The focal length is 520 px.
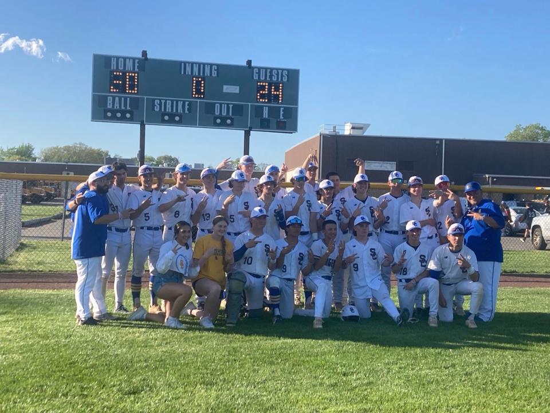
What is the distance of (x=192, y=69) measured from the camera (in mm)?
16344

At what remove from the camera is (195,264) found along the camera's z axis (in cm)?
618

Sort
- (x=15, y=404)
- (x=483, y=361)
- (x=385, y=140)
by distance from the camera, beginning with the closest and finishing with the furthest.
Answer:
(x=15, y=404), (x=483, y=361), (x=385, y=140)

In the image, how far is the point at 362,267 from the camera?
6.84 meters

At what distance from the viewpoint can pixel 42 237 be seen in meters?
14.9

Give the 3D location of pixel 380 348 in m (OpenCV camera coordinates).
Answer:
(1.08, 1.45, 5.33)

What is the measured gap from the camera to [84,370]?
4438 mm

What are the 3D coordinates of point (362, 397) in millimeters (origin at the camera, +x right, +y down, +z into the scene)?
(666, 1457, 3977)

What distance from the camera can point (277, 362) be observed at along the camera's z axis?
15.7ft

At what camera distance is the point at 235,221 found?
7.15 metres

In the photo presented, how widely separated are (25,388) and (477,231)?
5696mm

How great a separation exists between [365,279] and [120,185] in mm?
3439

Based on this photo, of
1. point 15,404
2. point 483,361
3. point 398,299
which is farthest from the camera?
point 398,299

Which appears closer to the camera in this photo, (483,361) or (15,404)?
(15,404)

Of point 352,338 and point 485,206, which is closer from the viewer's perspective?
point 352,338

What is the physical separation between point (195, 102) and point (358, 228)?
10705mm

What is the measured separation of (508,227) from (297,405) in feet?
63.5

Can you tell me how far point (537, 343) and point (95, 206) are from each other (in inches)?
203

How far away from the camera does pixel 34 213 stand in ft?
83.0

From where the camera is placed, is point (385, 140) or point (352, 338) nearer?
point (352, 338)

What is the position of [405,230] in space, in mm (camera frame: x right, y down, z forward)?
(1859, 347, 7434)

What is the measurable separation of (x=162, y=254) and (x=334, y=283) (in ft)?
8.95

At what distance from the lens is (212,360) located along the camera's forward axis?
190 inches
